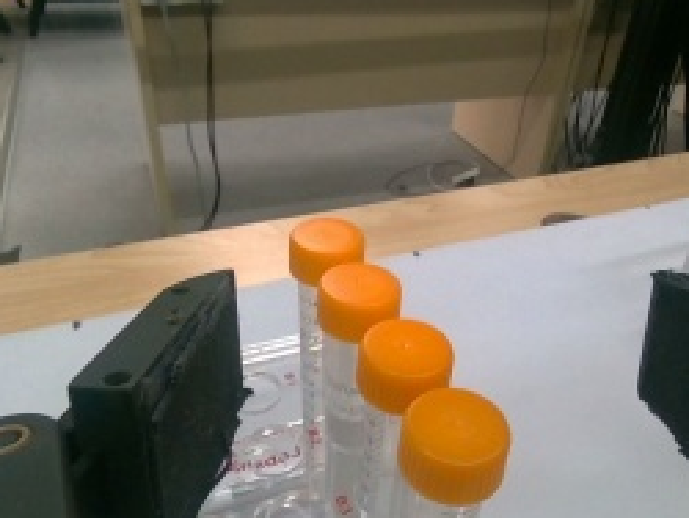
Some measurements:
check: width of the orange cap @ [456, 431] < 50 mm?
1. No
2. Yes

2

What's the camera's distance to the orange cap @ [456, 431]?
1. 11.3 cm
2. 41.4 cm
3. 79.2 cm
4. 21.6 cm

1

